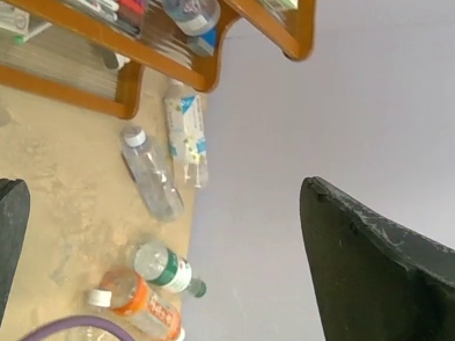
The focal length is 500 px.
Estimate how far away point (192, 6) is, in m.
0.602
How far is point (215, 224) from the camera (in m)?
1.011
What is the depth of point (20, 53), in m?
0.619
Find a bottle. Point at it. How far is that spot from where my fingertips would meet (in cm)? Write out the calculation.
Where the fingertips would meet: at (162, 183), depth ≈ 14.8 cm
Bottle: at (148, 166), depth ≈ 81.7 cm
Forward = object depth - fingertip depth = 81.7 - 14.8 = 66.9 cm
Right of the fingertips ≈ -5.6 cm
Down from the fingertips ≈ 8.0 cm
Straight-line distance = √(forward² + right² + down²) = √(66.9² + (-5.6)² + 8.0²) = 67.6 cm
